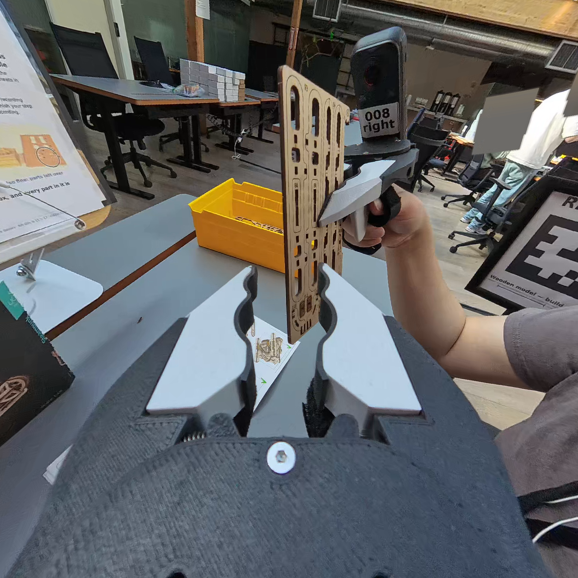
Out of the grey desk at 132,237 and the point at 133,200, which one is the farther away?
the point at 133,200
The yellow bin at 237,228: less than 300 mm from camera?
no
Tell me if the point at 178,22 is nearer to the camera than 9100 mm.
yes
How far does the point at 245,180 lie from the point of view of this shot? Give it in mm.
3067 mm
